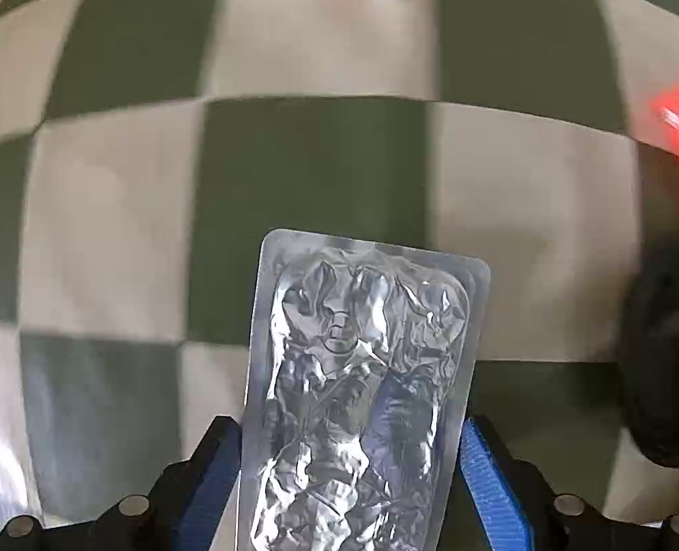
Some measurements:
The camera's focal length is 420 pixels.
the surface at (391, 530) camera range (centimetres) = 10
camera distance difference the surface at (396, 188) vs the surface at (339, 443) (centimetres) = 4
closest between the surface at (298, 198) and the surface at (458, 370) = surface at (458, 370)
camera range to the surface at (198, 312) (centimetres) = 15
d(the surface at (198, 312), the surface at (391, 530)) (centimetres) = 10
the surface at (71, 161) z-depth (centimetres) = 15
